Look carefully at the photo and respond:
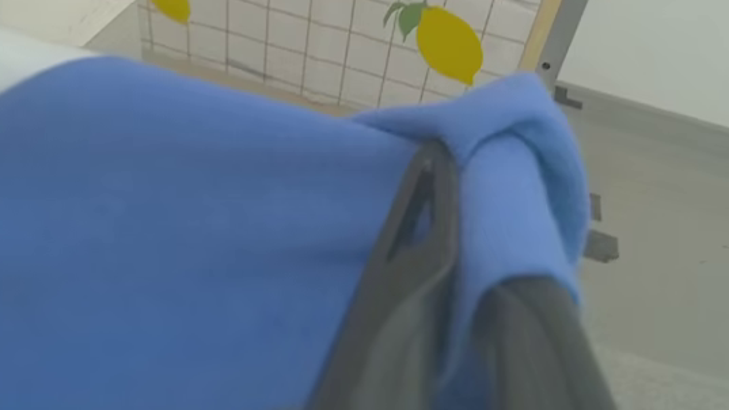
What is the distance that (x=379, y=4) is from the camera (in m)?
0.71

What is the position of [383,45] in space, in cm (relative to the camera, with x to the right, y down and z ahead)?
(2.3, -18.1, 75.2)

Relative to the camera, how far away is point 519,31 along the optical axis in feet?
2.26

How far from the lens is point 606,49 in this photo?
33.99 inches

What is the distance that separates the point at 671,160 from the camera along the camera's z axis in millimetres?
992

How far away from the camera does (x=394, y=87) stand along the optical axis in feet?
2.58

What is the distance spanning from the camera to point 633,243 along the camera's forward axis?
0.88 meters

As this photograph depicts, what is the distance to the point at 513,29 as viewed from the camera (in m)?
0.69

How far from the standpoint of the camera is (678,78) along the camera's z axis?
2.836 ft

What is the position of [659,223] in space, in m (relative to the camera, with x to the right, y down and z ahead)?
(0.410, 0.028, 0.906)

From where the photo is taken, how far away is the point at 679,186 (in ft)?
3.14
